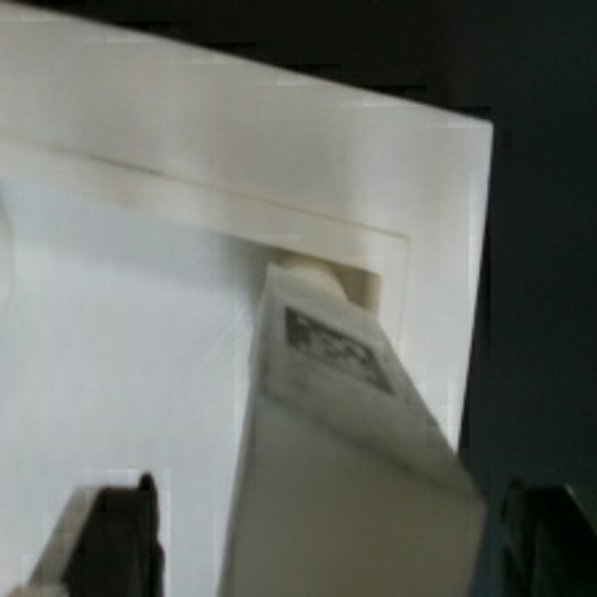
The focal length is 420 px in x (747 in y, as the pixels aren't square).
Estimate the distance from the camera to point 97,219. Somewhere near 139 mm.
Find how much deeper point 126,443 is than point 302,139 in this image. About 35 mm.
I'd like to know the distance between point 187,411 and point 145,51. About 70 mm apart.
